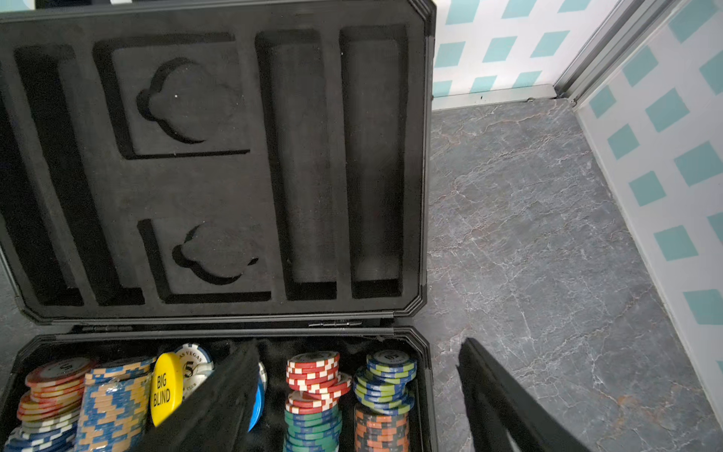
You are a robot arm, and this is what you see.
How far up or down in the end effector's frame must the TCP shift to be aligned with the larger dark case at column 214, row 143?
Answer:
It's 2.0 in up in the gripper's frame.
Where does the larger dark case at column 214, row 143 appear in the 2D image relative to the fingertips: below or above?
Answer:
The larger dark case at column 214, row 143 appears above the fingertips in the 2D image.
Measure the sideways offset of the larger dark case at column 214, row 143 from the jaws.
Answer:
Something like 4.1 in left.
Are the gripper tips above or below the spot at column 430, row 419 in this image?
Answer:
The gripper tips appear above the spot at column 430, row 419 in the image.
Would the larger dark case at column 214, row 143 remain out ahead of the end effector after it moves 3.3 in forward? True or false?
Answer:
true
